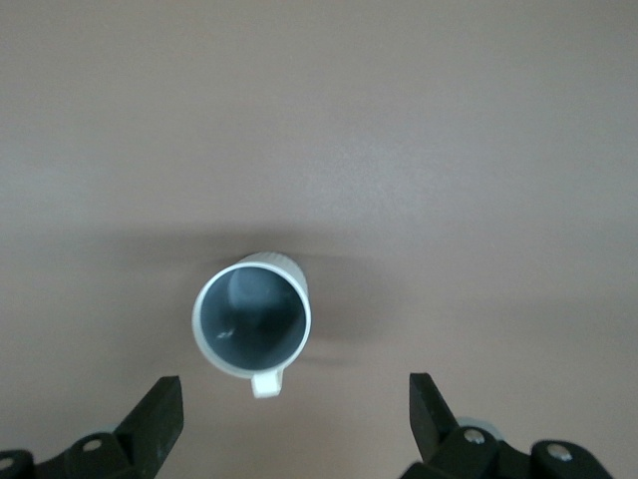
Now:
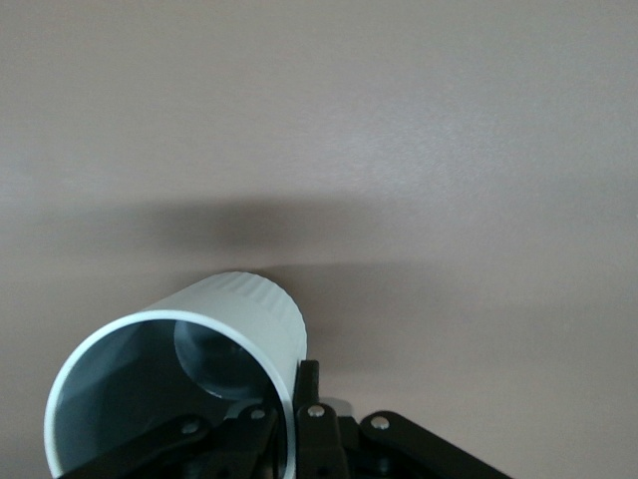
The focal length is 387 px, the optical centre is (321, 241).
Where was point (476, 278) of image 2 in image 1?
[394, 272]
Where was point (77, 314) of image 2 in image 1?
[150, 287]
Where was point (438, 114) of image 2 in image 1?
[373, 176]
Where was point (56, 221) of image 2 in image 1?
[142, 228]
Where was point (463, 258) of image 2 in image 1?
[386, 260]
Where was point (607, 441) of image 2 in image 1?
[473, 375]
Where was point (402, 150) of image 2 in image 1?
[352, 195]
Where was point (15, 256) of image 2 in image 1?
[115, 249]
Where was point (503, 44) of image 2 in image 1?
[410, 138]
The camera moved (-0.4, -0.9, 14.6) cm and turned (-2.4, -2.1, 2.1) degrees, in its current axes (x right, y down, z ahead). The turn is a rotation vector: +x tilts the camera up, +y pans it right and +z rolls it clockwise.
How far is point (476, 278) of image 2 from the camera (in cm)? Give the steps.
Same point in image 1: (394, 272)
Lens distortion: small
Corrected for the turn = (394, 272) rotated by (2.4, 2.1, -2.1) degrees = (409, 253)
Shift in x = 409 − 476 = -67 px
Pixels from centre = 409 − 321 = 88 px
Depth = (focal length × move right − pixels from centre × move ahead) ÷ shift = (387 × (-0.4) − 88 × 14.6) ÷ (-67) = (-154.8 − 1284.8) ÷ (-67) = -1439.6 ÷ (-67) = 21.5 cm
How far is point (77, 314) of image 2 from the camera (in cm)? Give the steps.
Same point in image 1: (150, 287)
Lens distortion: small
Corrected for the turn = (150, 287) rotated by (2.4, 2.1, -2.1) degrees = (169, 276)
Shift in x = 169 − 77 = 92 px
Pixels from centre = 169 − 321 = -152 px
Depth = (focal length × move right − pixels from centre × move ahead) ÷ shift = (387 × (-0.4) − (-152) × 14.6) ÷ 92 = (-154.8 − (-2219.2)) ÷ 92 = 2064.4 ÷ 92 = 22.4 cm
